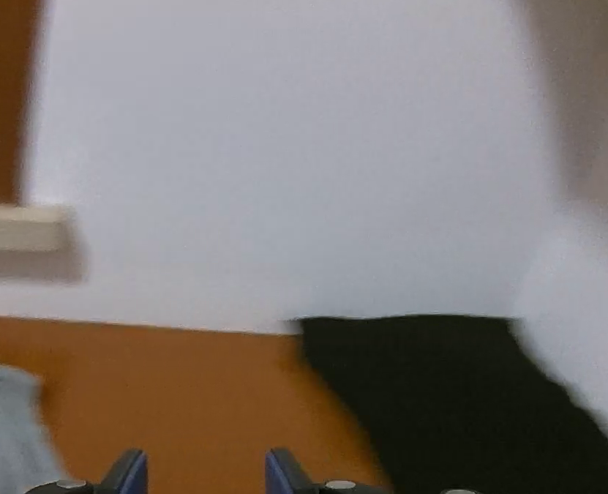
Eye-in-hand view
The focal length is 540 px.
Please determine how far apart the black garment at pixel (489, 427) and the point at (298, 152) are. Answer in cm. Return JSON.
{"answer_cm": 31.8}
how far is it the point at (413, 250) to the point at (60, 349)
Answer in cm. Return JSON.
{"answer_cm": 37.1}
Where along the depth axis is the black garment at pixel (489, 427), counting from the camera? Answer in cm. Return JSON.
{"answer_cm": 49.6}
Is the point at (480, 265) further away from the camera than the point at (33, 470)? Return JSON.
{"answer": true}
